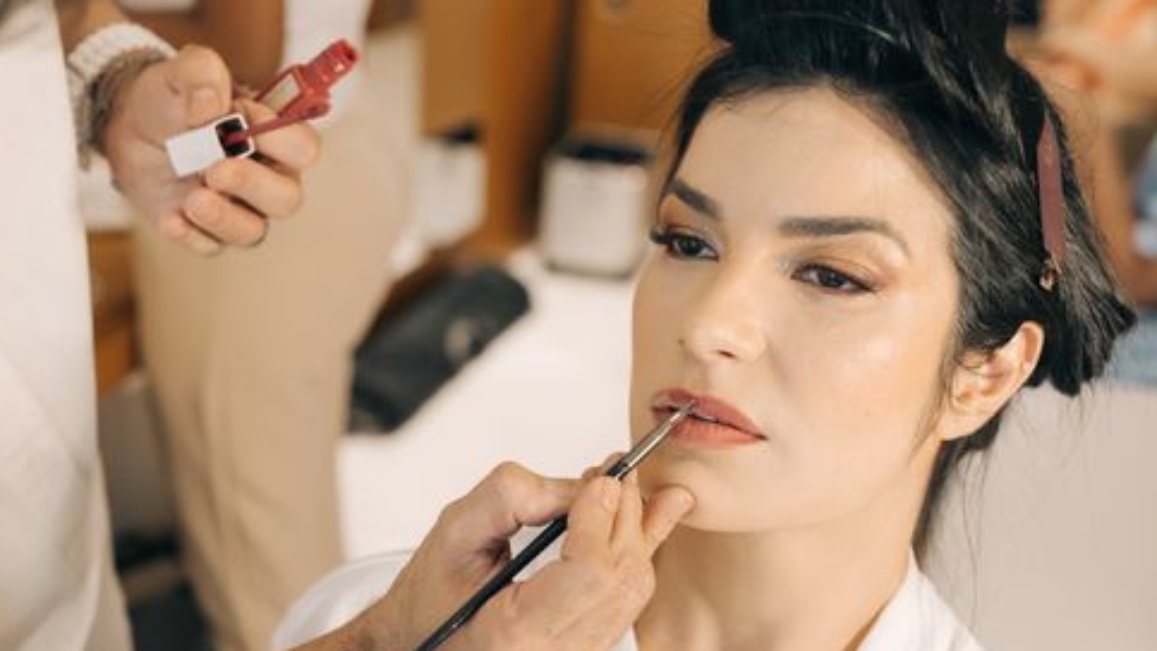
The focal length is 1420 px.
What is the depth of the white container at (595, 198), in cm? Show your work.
Endpoints: (596, 134), (596, 279)
Actual size ≈ 28.9 cm
Apparent size = 279 − 134 = 145 px
Distance = focal length × actual size / apparent size = 1420 × 28.9 / 145 = 283.0 cm
